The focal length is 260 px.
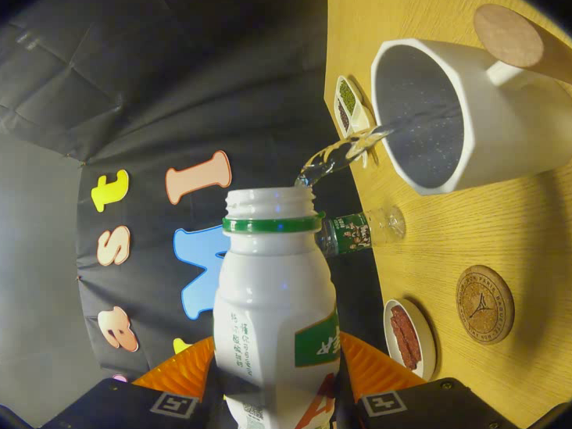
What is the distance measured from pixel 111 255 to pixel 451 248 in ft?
4.116

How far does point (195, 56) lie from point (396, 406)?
102.5 centimetres

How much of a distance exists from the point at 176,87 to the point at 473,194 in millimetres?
1050

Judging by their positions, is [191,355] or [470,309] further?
[470,309]

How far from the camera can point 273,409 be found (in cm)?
7.6

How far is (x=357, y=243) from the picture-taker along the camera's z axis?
1.294ft

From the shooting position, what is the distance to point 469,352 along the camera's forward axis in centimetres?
20.0

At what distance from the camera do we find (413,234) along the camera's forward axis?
14.62 inches

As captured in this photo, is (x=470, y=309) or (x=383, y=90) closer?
(x=383, y=90)

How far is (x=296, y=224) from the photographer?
0.087 meters

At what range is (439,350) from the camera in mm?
280

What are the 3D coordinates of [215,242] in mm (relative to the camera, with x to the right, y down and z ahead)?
(-256, 114, 897)

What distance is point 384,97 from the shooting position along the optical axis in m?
0.124

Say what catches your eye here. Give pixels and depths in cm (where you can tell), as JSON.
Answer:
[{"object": "small dish", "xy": [420, 334], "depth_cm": 29.5}, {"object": "small clear bottle", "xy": [363, 231]}, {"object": "cup", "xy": [465, 116], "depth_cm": 5.7}, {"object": "coaster", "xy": [484, 304], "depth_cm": 18.3}, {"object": "clear stream", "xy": [340, 151]}]

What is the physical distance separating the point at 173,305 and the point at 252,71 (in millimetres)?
1085

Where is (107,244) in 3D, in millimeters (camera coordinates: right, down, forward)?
(-852, 150, 1001)

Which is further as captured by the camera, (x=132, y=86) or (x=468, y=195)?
(x=132, y=86)

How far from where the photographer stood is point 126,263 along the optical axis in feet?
3.116
